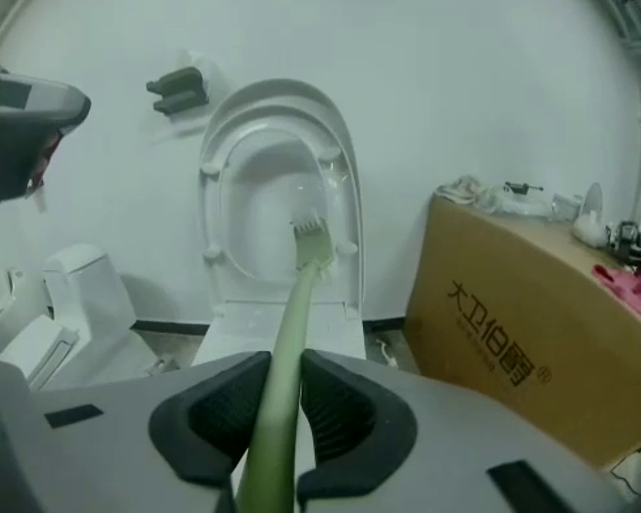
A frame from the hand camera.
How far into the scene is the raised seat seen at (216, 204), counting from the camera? 388mm.
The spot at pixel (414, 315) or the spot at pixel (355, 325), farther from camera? The spot at pixel (414, 315).
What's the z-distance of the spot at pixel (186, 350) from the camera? 841mm.
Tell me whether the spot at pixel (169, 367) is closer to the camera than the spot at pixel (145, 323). Yes.
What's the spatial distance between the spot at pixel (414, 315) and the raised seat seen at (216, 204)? 860mm.
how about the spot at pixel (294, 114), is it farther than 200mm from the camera Yes.
